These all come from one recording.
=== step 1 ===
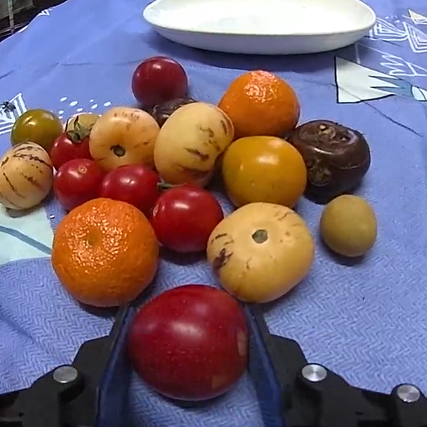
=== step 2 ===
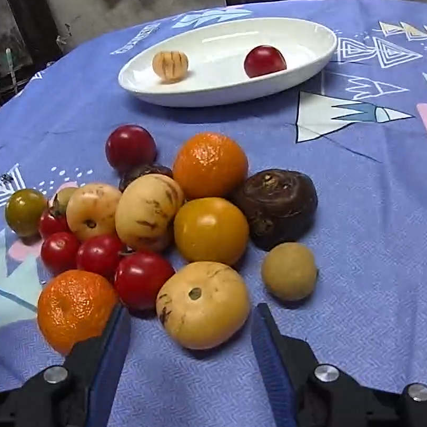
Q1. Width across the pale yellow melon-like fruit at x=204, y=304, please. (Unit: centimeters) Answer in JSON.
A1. {"value_cm": 4.1}

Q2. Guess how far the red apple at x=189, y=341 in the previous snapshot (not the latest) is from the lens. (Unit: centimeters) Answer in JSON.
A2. {"value_cm": 9.0}

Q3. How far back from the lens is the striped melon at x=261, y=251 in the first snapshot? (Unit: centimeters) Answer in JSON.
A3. {"value_cm": 11.5}

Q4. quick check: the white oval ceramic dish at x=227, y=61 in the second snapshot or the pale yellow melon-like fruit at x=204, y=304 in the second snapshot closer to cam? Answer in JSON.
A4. {"value": "pale yellow melon-like fruit"}

